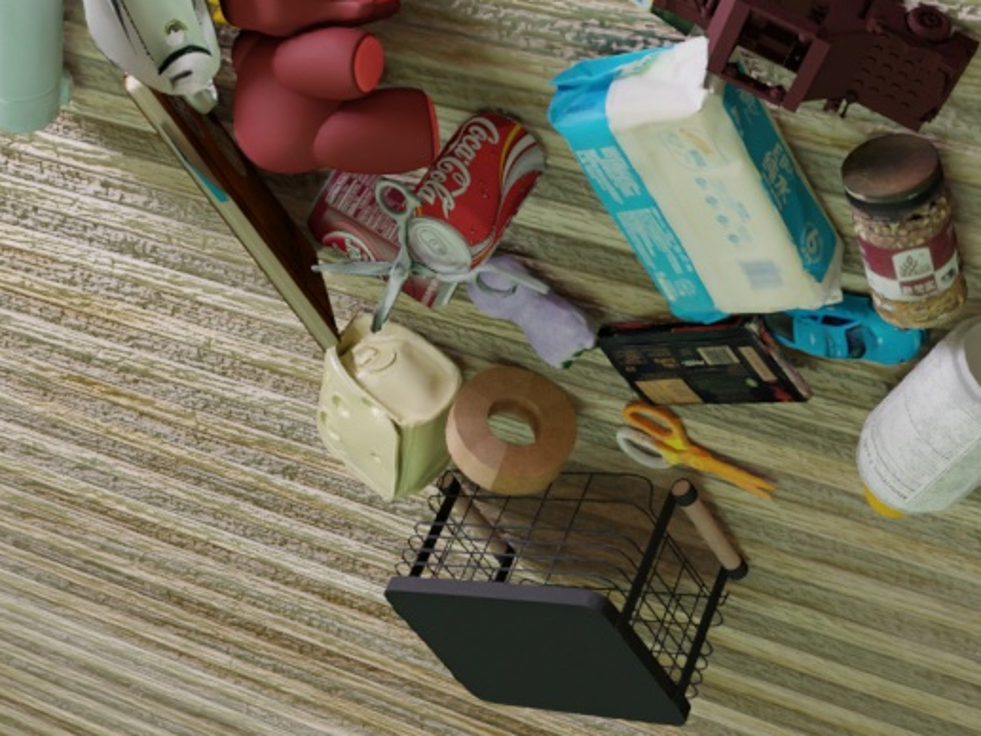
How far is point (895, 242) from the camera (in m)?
0.982
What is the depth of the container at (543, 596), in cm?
135.0
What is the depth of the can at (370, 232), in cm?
121.8
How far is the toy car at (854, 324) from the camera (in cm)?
110.5
